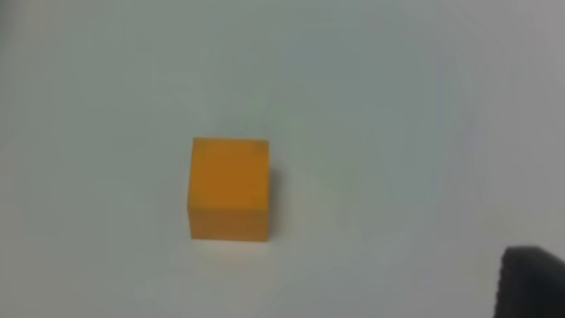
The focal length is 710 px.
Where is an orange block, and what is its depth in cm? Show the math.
Position in the image: (227, 194)
Endpoints: (227, 239), (229, 139)
Span in the image = sqrt((229 - 227)**2 + (239 - 139)**2) = 100 px
Actual span ~ 5.3 cm
Distance from the camera = focal length * actual span / span in the image = 710 * 5.3 / 100 = 37.6 cm
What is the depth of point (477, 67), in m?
0.45
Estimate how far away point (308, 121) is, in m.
0.43
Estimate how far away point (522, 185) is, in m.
0.40
